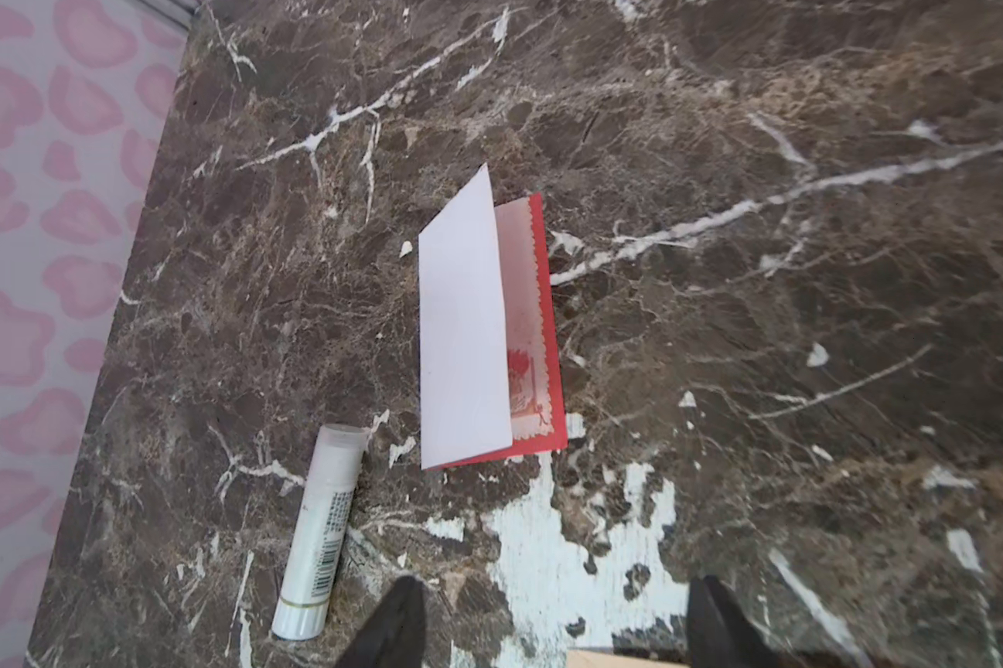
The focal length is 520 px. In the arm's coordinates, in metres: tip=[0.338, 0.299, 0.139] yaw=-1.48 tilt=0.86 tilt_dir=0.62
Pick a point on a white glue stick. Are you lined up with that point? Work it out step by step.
White glue stick: pixel (300, 618)
Spot straight below the gripper: (714, 477)
Offset right in the image ≈ -0.206 m
Offset up in the image ≈ -0.072 m
Image right, in the arm's axes = (cos(yaw), sin(yaw)) = (cos(-1.48), sin(-1.48)) = (0.091, -0.996)
Image up, in the arm's axes = (-sin(yaw), cos(yaw)) = (0.996, 0.091)
Move = offset right × image right + offset up × image up = -0.206 × (0.091, -0.996) + (-0.072) × (0.996, 0.091) = (-0.090, 0.199) m
Target = tip + move = (0.338, 0.299) + (-0.090, 0.199) = (0.248, 0.498) m
Distance to move = √((-0.090)² + 0.199²) = 0.218 m
Lined up (within 0.02 m)? 0.218 ≥ 0.02, so no
